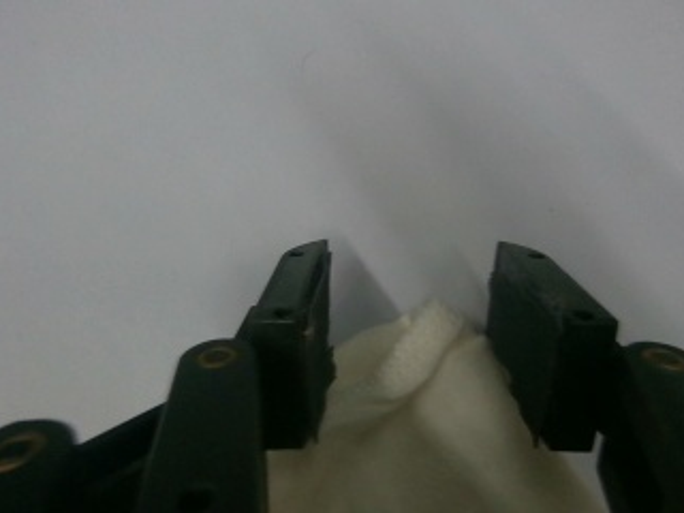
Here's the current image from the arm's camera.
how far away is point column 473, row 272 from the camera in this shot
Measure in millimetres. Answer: 110mm
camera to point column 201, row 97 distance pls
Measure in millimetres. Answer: 129mm
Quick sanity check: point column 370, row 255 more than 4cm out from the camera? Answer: yes
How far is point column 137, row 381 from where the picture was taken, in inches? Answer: 4.1in
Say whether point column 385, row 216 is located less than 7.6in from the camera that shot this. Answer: yes
